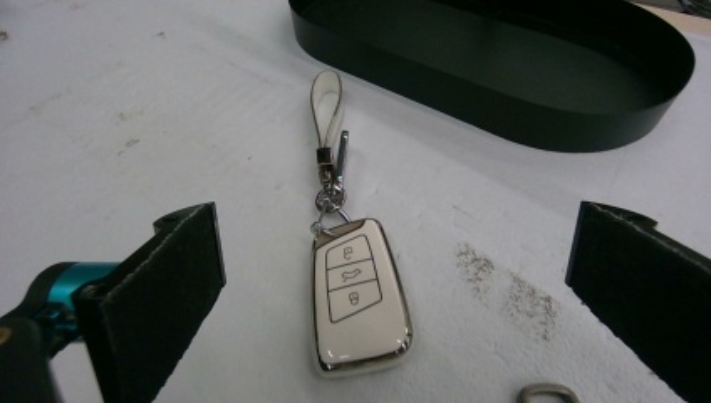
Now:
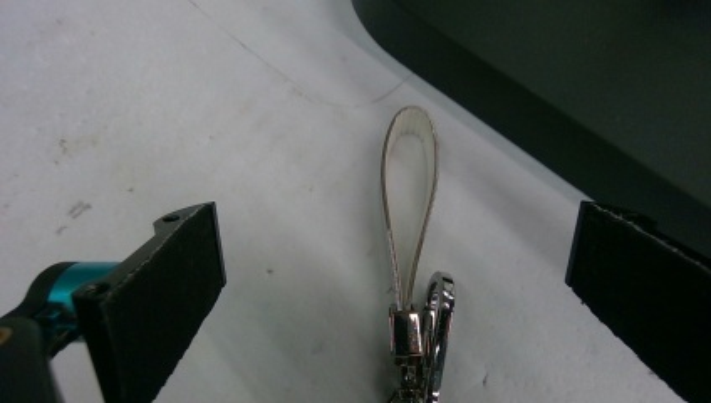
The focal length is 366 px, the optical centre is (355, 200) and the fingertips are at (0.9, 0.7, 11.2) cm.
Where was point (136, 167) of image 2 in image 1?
[167, 120]
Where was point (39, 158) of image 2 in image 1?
[106, 124]
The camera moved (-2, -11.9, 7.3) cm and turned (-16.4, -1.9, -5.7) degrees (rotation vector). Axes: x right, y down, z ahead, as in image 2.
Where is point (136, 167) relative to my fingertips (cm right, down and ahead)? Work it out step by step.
Match in image 1: (167, 120)
Lens distortion: small
Without the rotation = (167, 120) rotated by (16.4, 1.9, 5.7) degrees = (176, -19)
Parallax in y = -19 − 167 = -186 px
Pixels from centre = -19 − 200 = -219 px
Depth = (focal length × move down − pixels from centre × move ahead) / parallax = (366 × (-11.9) − (-219) × 7.3) / (-186) = (-4355.4 − (-1598.7)) / (-186) = -2756.7 / (-186) = 14.8 cm
Right of the camera = (x − centre x) × depth / focal length = (136 − 355) × 14.8 / 366 = -8.9 cm
Down from the camera = (y − centre y) × depth / focal length = (167 − 200) × 14.8 / 366 = -1.3 cm
From the fingertips = (right, down, depth) − fingertips = (-8.9, -1.3, 14.8) − (0.9, 0.7, 11.2) = (-9.8, -2.0, 3.6) cm
Would closing now pinch that exact spot? no
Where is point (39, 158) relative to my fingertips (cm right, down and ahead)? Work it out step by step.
Match in image 1: (106, 124)
Lens distortion: small
Without the rotation = (106, 124) rotated by (16.4, 1.9, 5.7) degrees = (110, -20)
Parallax in y = -20 − 158 = -178 px
Pixels from centre = -20 − 200 = -220 px
Depth = (focal length × move down − pixels from centre × move ahead) / parallax = (366 × (-11.9) − (-220) × 7.3) / (-178) = (-4355.4 − (-1606)) / (-178) = -2749.4 / (-178) = 15.4 cm
Right of the camera = (x − centre x) × depth / focal length = (39 − 355) × 15.4 / 366 = -13.3 cm
Down from the camera = (y − centre y) × depth / focal length = (158 − 200) × 15.4 / 366 = -1.8 cm
From the fingertips = (right, down, depth) − fingertips = (-13.3, -1.8, 15.4) − (0.9, 0.7, 11.2) = (-14.2, -2.5, 4.2) cm
Would closing now pinch that exact spot? no
